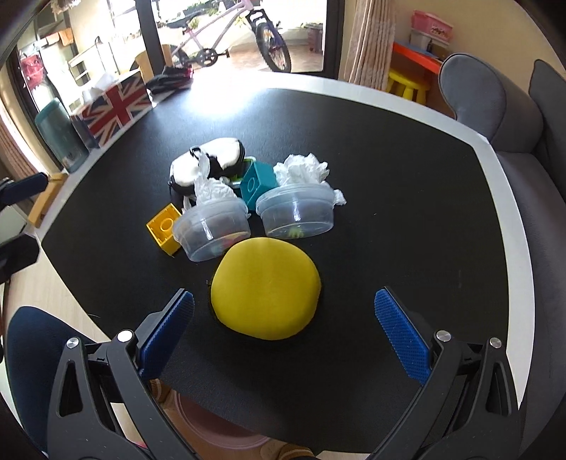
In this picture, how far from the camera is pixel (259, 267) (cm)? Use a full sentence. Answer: Pixel (259, 267) is at a depth of 13.7 cm.
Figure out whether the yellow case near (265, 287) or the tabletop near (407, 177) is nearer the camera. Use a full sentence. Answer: Looking at the tabletop near (407, 177) and the yellow case near (265, 287), what sits nearer the lens is the yellow case.
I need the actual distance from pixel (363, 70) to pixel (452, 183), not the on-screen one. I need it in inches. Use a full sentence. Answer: A straight line from pixel (363, 70) to pixel (452, 183) would be 44.3 in long.
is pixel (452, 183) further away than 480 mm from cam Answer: no
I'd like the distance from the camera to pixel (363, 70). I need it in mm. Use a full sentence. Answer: In this image, the depth of pixel (363, 70) is roughly 928 mm.
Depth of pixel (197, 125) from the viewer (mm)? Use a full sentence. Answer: The distance between the lens and pixel (197, 125) is 289 mm.
